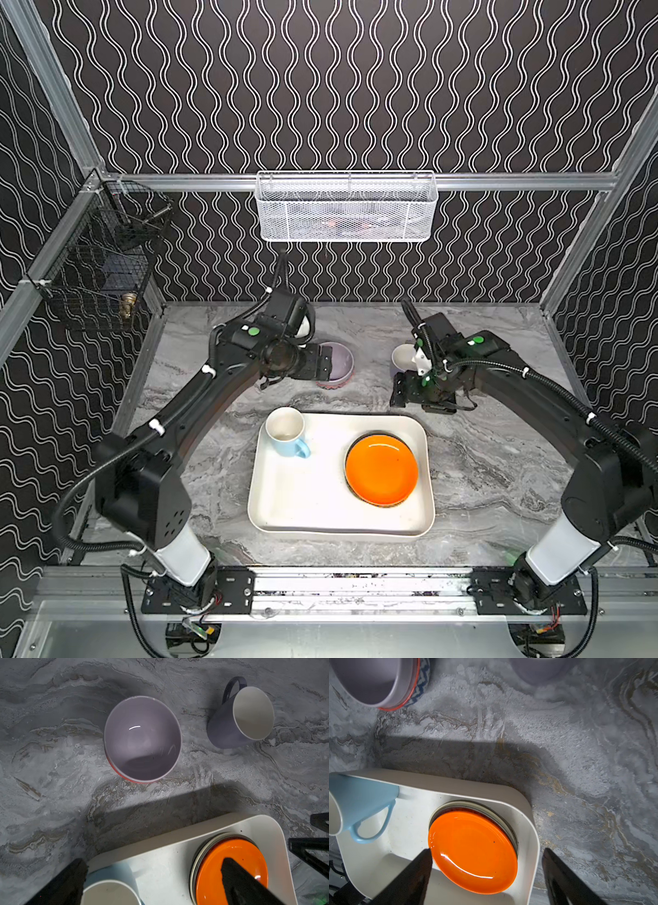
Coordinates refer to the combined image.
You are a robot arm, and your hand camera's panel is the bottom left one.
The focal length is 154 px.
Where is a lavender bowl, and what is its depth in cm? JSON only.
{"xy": [141, 738], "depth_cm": 28.1}
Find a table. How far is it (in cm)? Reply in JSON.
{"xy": [9, 770], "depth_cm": 25.0}
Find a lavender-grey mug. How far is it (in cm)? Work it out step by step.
Location: (231, 727)
Opposite edges: (219, 706), (270, 732)
Apparent size = √((270 - 219)² + (732 - 706)²) = 57 px
Physical size ≈ 9.8 cm
Depth = focal length · physical size / apparent size = 154 · 9.8 / 57 = 26.5 cm
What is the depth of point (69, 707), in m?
0.276
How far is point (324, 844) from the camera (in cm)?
15.2
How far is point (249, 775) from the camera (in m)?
0.355
